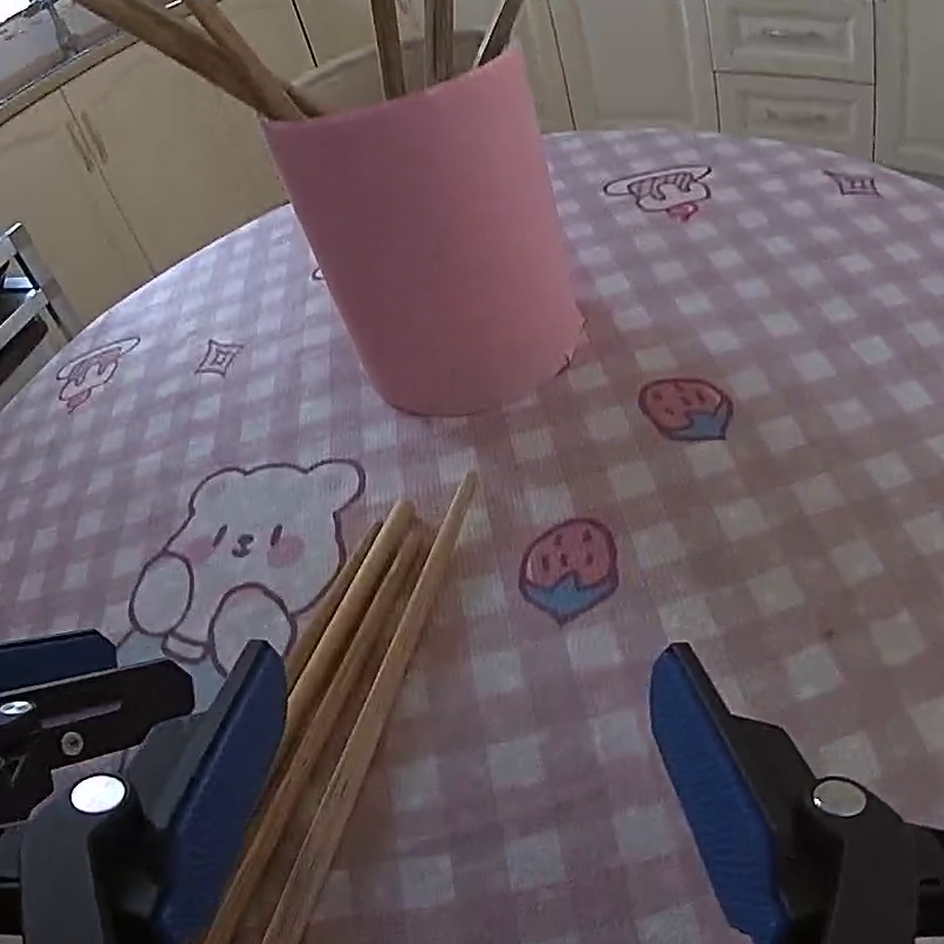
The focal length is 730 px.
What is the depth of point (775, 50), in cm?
137.3
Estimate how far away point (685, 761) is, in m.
0.098
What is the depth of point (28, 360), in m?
0.851
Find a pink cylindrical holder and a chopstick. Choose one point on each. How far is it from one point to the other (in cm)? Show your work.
Pink cylindrical holder: pixel (425, 209), depth ≈ 18.5 cm
Chopstick: pixel (282, 108), depth ≈ 17.7 cm
Gap across the image ≈ 5.0 cm
Depth gap = 18.5 − 17.7 = 0.8 cm
Total distance = √(gap across the image² + depth gap²) = √(5.0² + 0.8²) = 5.1 cm
